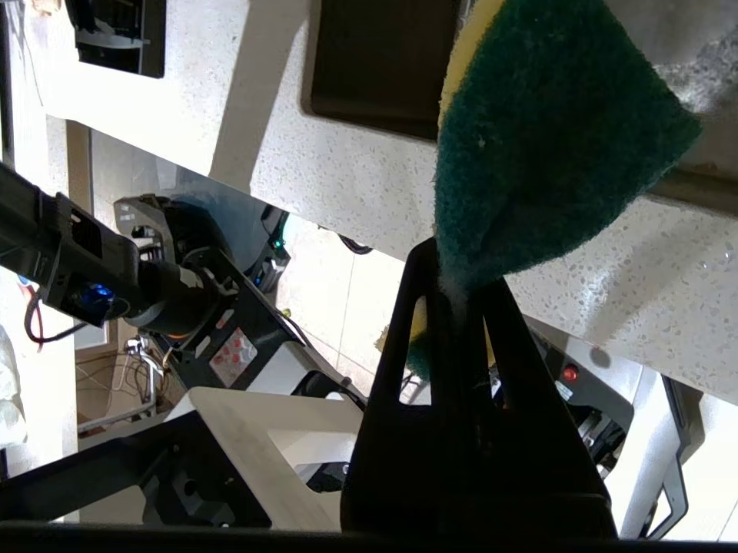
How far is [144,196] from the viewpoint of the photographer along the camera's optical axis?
7.255 feet

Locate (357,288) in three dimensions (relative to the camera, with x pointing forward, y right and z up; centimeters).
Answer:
(168.4, -4.0, -4.2)

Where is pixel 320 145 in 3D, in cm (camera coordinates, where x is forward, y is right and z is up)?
(46.6, -4.5, 12.2)

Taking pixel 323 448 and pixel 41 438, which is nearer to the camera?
pixel 323 448

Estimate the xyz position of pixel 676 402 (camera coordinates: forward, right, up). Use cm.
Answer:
(81.9, 53.4, -21.9)

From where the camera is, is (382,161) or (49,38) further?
(49,38)

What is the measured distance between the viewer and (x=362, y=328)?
66.45 inches

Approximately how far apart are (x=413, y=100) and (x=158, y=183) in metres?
2.143

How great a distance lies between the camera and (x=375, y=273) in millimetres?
1619

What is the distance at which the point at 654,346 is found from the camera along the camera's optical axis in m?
0.287

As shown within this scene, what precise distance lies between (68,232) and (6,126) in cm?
88.6

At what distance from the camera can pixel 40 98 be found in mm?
1005

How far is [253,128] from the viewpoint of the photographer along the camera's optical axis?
0.532 meters

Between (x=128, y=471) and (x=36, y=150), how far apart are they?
1.020 metres

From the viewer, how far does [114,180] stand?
9.024ft

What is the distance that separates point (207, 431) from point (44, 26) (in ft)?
3.125

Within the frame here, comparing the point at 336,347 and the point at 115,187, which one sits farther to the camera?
the point at 115,187

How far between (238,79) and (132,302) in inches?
10.49

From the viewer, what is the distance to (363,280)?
165.9 cm

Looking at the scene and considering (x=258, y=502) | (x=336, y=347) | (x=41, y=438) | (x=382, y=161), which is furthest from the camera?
(x=336, y=347)

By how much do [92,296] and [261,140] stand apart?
0.233 metres

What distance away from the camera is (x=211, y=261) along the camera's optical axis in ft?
2.225

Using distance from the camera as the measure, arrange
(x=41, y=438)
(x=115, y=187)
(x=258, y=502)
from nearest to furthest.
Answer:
(x=258, y=502), (x=41, y=438), (x=115, y=187)
